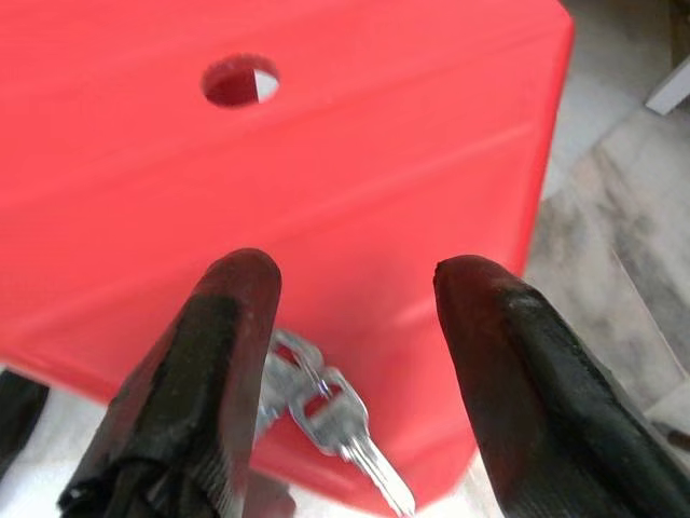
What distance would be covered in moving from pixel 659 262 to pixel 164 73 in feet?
2.273

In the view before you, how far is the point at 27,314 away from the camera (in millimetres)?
133

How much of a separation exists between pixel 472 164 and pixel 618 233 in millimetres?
591

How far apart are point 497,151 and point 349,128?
0.057 metres

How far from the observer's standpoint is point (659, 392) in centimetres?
55.0

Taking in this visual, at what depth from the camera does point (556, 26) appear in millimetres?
185

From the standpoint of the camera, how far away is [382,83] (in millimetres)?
169

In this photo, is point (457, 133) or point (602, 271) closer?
point (457, 133)

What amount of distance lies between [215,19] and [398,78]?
0.081 meters

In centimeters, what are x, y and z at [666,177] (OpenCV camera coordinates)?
(50.5, -11.9, 67.0)

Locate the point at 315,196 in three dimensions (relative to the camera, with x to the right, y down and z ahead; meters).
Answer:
(-0.010, -0.020, 0.151)

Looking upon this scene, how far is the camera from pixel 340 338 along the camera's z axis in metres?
0.130

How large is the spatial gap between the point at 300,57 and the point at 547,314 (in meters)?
0.147

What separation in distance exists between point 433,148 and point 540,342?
11.2 cm

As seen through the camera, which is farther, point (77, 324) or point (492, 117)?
point (492, 117)

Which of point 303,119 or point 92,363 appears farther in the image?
point 303,119

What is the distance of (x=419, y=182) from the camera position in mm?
156

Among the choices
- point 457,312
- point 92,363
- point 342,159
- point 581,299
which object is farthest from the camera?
point 581,299

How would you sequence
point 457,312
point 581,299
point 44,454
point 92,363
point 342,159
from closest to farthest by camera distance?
1. point 457,312
2. point 92,363
3. point 342,159
4. point 44,454
5. point 581,299

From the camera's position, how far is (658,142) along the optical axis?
2.279 ft

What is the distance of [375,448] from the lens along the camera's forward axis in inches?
4.74

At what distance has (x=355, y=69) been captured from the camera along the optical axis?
16.8cm

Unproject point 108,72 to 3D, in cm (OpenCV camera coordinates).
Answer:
(-9.3, -7.1, 17.0)
